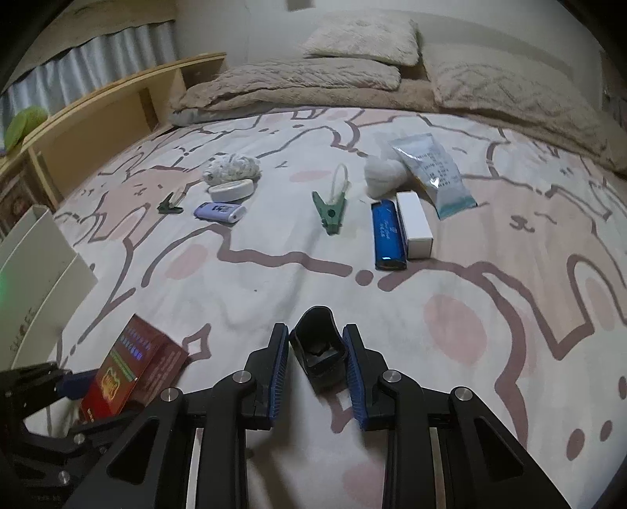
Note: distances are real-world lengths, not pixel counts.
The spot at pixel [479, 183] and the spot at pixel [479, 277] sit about 16.2 centimeters from each other.
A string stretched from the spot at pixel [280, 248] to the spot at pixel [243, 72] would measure 76.5 centimeters.
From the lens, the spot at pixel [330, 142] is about 33.7 centimeters away.
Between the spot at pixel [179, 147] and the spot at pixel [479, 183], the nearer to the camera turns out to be the spot at pixel [479, 183].
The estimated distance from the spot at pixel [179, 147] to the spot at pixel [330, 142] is 43.6 centimeters.
